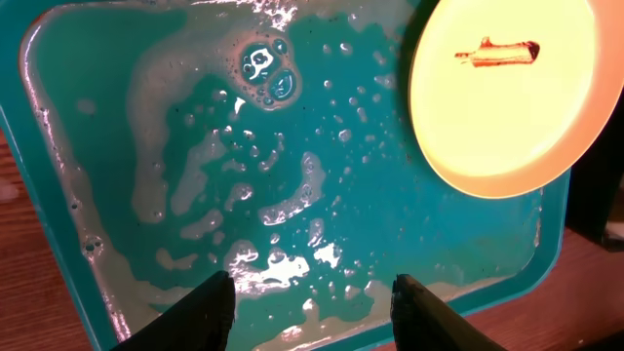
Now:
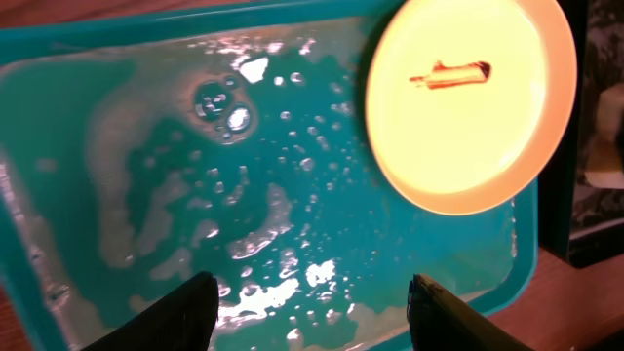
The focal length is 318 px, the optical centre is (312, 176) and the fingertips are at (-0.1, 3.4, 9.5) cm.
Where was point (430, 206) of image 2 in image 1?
[462, 187]
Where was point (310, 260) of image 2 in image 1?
[337, 233]
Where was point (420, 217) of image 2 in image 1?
[449, 197]
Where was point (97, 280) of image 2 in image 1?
[129, 234]
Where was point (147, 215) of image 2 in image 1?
[182, 174]
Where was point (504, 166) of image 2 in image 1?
[539, 153]
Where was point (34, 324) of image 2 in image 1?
[71, 273]
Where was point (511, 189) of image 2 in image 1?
[544, 177]
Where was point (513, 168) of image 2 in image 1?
[548, 156]
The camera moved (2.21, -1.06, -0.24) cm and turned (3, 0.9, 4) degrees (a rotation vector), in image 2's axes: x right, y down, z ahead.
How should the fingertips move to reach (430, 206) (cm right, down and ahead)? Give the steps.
Same point in image 1: (462, 187)
Lens distortion: small
Corrected for the turn = (462, 187) rotated by (-3, -0.9, -4) degrees = (457, 193)
Shift in x = 457 - 430 = 27 px
Pixels from centre = 457 - 312 = 145 px
Depth = (focal length × move right - pixels from centre × move ahead) / shift = (318 × 2.21 - 145 × (-0.24)) / 27 = (702.78 - (-34.8)) / 27 = 737.58 / 27 = 27.3 cm
Right of the camera = (x - centre x) × depth / focal length = (430 - 312) × 27.3 / 318 = 10.1 cm
Down from the camera = (y - centre y) × depth / focal length = (206 - 176) × 27.3 / 318 = 2.6 cm
Offset = (right, down, depth) - fingertips = (10.1, 2.6, 27.3) - (-0.1, 3.4, 9.5) = (10.2, -0.8, 17.8) cm
Is that point where the fingertips would close? no
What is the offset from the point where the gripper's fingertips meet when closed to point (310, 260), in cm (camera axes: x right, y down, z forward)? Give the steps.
Same point in image 1: (337, 233)
Lens distortion: small
Corrected for the turn = (337, 233) rotated by (-3, -0.9, -4) degrees = (337, 249)
Shift in x = 337 - 310 = 27 px
Pixels from centre = 337 - 312 = 25 px
Depth = (focal length × move right - pixels from centre × move ahead) / shift = (318 × 2.21 - 25 × (-0.24)) / 27 = (702.78 - (-6)) / 27 = 708.78 / 27 = 26.3 cm
Right of the camera = (x - centre x) × depth / focal length = (310 - 312) × 26.3 / 318 = -0.2 cm
Down from the camera = (y - centre y) × depth / focal length = (260 - 176) × 26.3 / 318 = 6.9 cm
Offset = (right, down, depth) - fingertips = (-0.2, 6.9, 26.3) - (-0.1, 3.4, 9.5) = (-0.1, 3.5, 16.8) cm
Is that point where the fingertips would close? no
